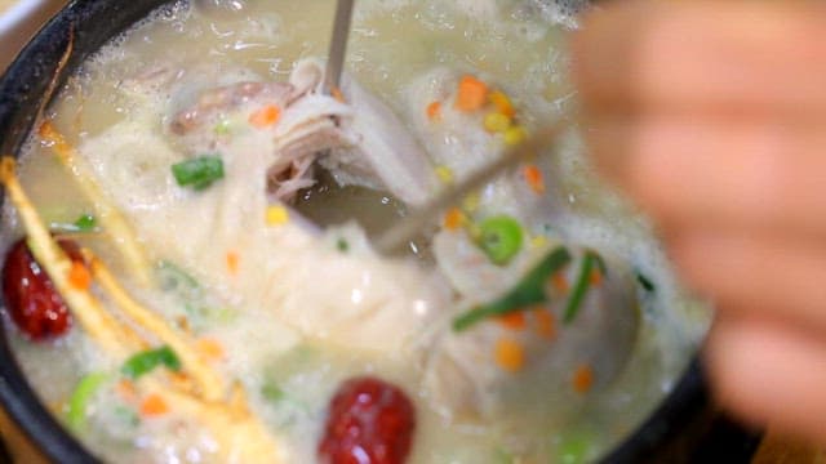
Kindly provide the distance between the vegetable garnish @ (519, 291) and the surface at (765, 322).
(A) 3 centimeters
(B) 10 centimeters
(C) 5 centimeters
B
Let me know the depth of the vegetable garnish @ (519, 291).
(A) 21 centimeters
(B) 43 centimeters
B
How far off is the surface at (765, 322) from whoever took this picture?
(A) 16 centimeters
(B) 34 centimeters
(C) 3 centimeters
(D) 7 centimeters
B
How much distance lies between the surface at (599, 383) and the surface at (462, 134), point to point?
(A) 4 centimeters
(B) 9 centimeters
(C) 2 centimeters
B
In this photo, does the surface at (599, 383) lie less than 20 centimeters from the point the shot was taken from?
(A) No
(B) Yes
A
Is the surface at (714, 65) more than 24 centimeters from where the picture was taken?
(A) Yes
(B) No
A
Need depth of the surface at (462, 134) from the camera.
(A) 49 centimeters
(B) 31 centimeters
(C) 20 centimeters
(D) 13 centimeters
A
